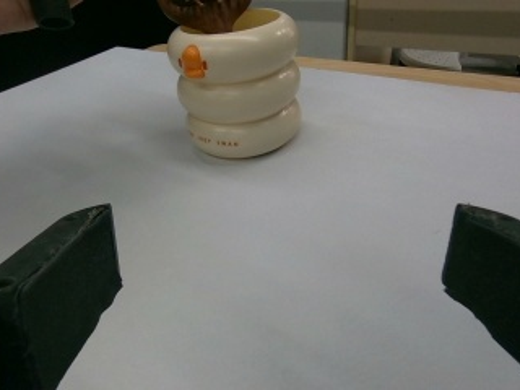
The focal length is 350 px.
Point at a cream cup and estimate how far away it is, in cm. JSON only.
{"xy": [239, 82], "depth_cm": 25.6}
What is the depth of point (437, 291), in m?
0.18
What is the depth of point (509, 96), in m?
0.33
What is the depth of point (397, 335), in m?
0.16
